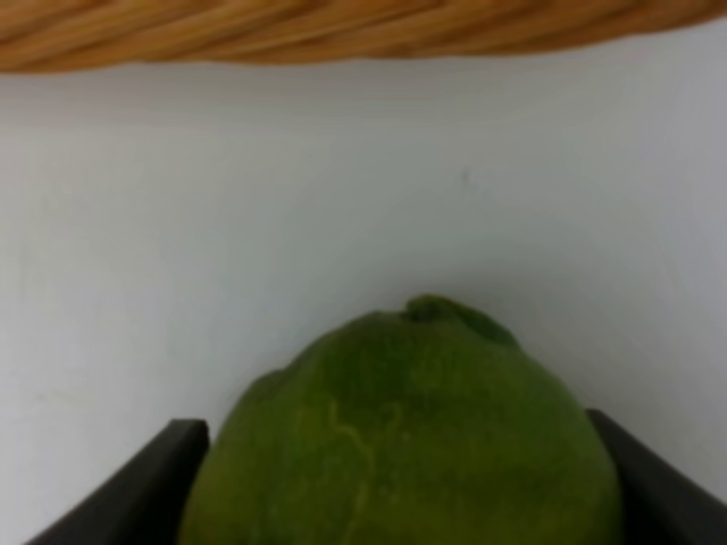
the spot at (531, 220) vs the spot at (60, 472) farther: The spot at (531, 220)
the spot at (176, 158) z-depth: 15.0 centimetres
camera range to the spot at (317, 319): 14.8 centimetres
